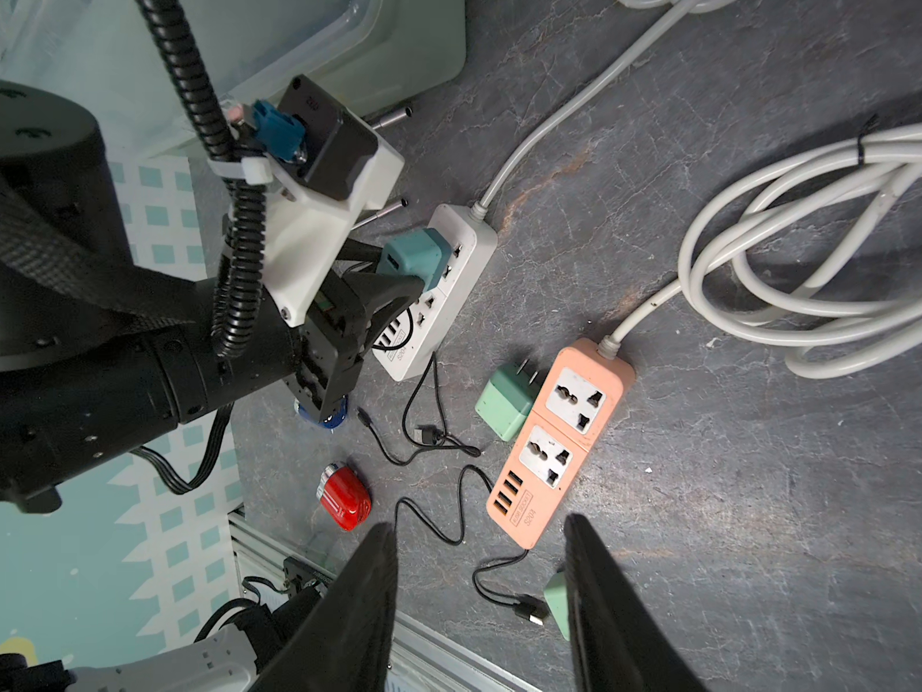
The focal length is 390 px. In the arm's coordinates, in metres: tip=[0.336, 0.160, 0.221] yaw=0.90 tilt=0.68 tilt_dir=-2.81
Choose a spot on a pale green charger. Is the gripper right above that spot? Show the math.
Pale green charger: at (554, 600)
Spot straight below the gripper: (651, 383)
Error right in the image ≈ -0.058 m
Error up in the image ≈ -0.166 m
Image right, in the arm's axes = (cos(yaw), sin(yaw)) = (cos(0.90), sin(0.90)) = (0.622, 0.783)
Image up, in the arm's axes = (-sin(yaw), cos(yaw)) = (-0.783, 0.622)
Move = error right × image right + error up × image up = -0.058 × (0.622, 0.783) + (-0.166) × (-0.783, 0.622) = (0.094, -0.149) m
Goal = tip + move = (0.336, 0.160) + (0.094, -0.149) = (0.430, 0.011) m
Distance to move = √(0.094² + (-0.149)²) = 0.176 m
Lined up (within 0.02 m)? 0.176 ≥ 0.02, so no
